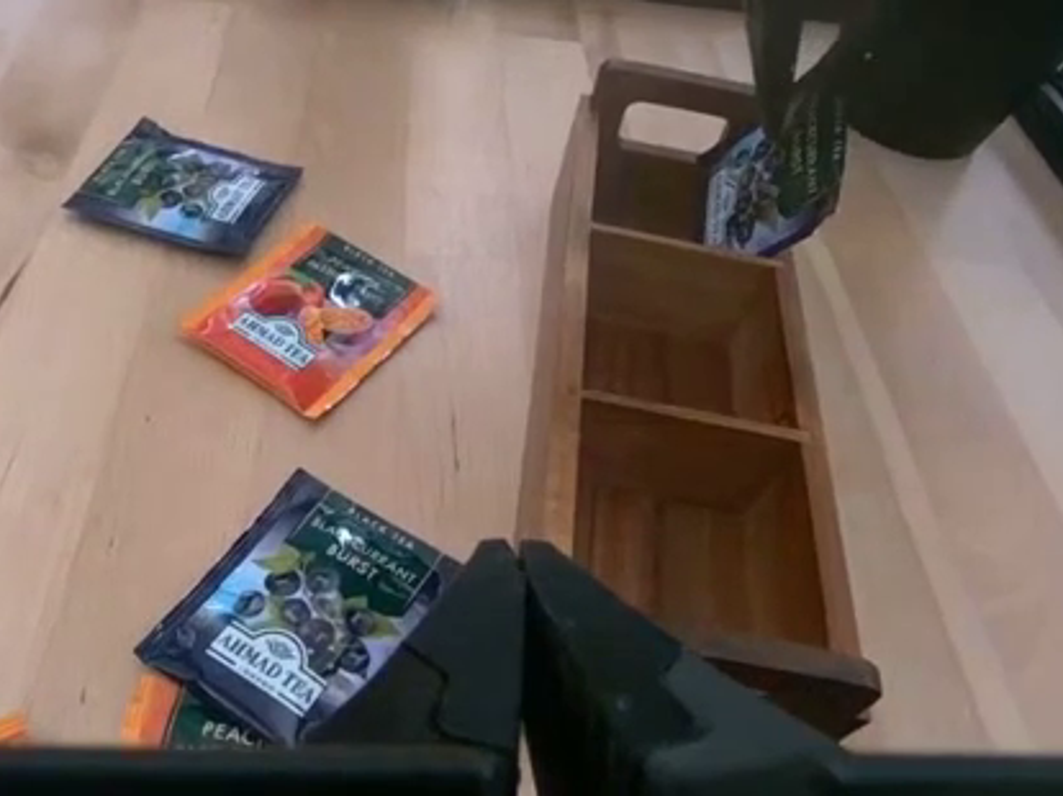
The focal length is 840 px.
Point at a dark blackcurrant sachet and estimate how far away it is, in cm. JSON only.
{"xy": [288, 627], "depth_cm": 23.3}
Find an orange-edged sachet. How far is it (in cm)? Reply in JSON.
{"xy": [311, 319], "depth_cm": 30.5}
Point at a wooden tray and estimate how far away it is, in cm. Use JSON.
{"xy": [676, 489], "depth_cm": 26.2}
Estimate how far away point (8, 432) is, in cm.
26.7
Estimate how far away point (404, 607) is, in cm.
24.3
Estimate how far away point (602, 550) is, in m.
0.258
